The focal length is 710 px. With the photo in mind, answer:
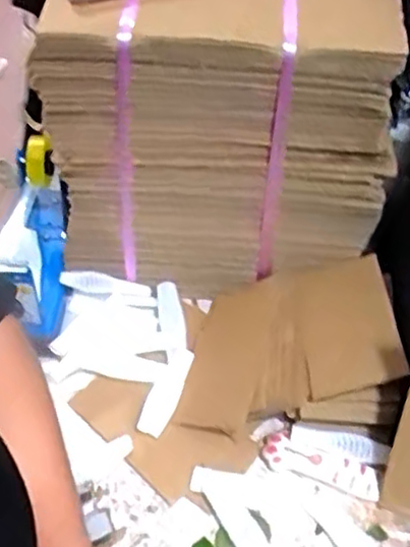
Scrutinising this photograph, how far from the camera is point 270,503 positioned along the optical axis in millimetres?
603

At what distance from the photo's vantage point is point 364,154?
62.6cm

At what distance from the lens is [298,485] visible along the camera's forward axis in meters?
0.623

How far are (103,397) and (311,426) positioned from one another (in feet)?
0.641

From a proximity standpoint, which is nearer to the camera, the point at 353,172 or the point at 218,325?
the point at 353,172

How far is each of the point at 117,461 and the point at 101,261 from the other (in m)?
0.203

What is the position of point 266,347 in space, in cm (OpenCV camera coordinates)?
(5.9, 7.1, 68.8)

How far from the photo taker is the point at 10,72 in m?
2.183

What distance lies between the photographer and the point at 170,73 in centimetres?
55.0

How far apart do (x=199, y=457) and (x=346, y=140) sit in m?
0.305

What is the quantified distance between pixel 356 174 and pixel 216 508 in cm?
31.8

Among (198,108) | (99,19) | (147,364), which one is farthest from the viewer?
(147,364)

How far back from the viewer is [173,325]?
0.715m

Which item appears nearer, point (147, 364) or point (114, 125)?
point (114, 125)

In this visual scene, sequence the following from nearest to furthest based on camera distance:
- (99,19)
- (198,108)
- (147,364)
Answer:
(99,19)
(198,108)
(147,364)

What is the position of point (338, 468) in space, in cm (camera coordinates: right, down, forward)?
(11.7, 17.1, 62.8)

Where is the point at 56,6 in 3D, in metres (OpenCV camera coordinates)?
(-0.116, -0.208, 0.546)

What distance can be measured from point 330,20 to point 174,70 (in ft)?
0.524

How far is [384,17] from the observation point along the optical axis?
565 millimetres

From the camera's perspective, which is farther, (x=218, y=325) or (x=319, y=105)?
(x=218, y=325)

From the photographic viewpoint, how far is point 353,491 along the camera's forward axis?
0.620 m

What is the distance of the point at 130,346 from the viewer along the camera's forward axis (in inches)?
27.43

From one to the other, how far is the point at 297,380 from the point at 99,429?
18.6 centimetres
